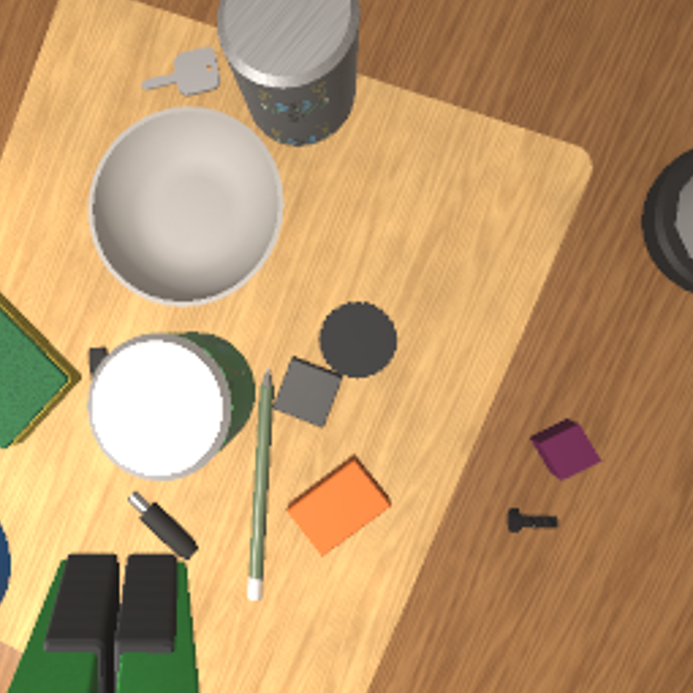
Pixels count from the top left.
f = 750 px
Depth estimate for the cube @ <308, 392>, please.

around 17.2 in

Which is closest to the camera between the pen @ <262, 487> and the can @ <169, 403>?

the can

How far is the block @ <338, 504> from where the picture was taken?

around 17.6 in

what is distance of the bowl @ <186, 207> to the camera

around 18.2 in

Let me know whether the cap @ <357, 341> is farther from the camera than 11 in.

yes

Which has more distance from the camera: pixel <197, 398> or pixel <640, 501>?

pixel <640, 501>

